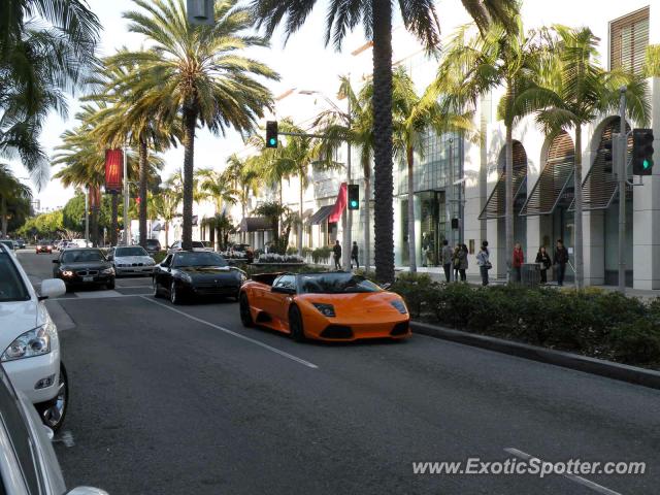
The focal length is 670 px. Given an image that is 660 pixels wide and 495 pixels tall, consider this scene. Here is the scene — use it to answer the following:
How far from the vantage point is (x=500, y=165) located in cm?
2975

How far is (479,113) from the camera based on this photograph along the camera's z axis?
3172 cm

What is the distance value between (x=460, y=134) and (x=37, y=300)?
23063 millimetres

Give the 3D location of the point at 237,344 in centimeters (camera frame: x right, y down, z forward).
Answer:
(-152, 161, 1107)

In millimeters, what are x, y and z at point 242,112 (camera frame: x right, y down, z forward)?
(-3607, -5570, 27766)

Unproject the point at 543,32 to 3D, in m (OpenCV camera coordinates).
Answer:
(6.70, -6.73, 21.00)

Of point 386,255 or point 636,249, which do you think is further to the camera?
point 636,249

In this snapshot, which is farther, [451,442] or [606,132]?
[606,132]

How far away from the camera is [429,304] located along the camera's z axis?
42.4ft

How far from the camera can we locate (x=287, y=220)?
51062mm

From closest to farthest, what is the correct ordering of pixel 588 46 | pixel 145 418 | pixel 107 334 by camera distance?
pixel 145 418 < pixel 107 334 < pixel 588 46

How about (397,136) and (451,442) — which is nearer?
(451,442)

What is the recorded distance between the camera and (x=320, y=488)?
4.55 m

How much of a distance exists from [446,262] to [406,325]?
16012 mm

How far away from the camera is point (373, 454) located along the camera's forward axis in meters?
5.26

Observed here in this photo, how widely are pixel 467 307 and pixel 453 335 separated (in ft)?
1.96

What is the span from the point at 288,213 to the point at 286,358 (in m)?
43.0

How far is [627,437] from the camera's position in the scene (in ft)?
19.0

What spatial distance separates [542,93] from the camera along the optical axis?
1886 cm

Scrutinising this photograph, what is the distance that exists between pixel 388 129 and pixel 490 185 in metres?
15.4

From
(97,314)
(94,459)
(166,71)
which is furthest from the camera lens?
(166,71)

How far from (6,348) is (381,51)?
1293 cm

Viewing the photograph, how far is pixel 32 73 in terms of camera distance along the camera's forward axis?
18500mm
